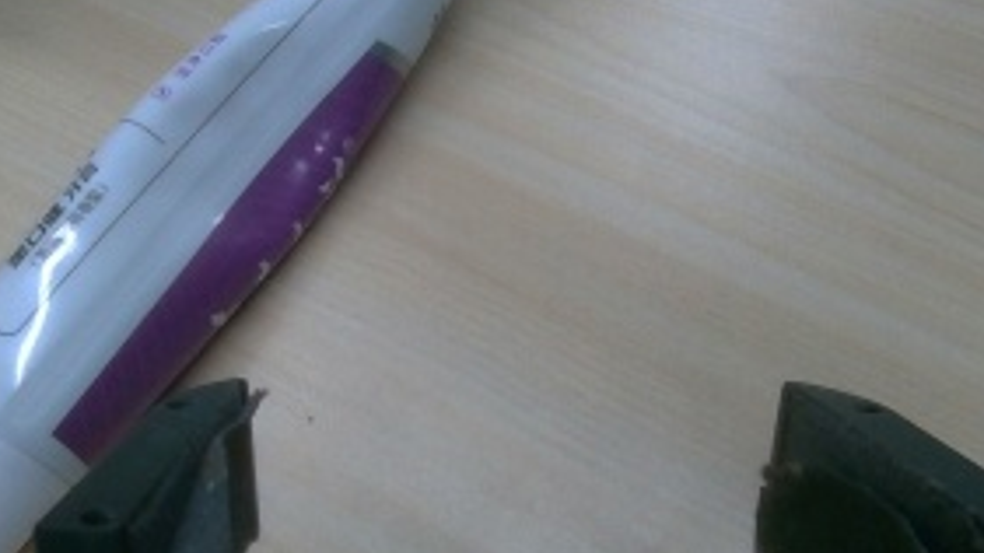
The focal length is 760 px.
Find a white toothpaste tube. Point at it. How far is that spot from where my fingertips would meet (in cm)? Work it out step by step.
Where the fingertips would meet: pixel (500, 418), depth ≈ 11.2 cm
White toothpaste tube: pixel (197, 194), depth ≈ 13.7 cm
Ahead = object depth − fingertip depth = 13.7 − 11.2 = 2.5 cm
Right of the fingertips ≈ -5.2 cm
Down from the fingertips ≈ -3.9 cm
Distance = √(ahead² + right² + down²) = √(2.5² + (-5.2)² + (-3.9)²) = 7.0 cm
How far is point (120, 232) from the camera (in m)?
0.129
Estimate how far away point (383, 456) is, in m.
0.139
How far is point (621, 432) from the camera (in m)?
0.141
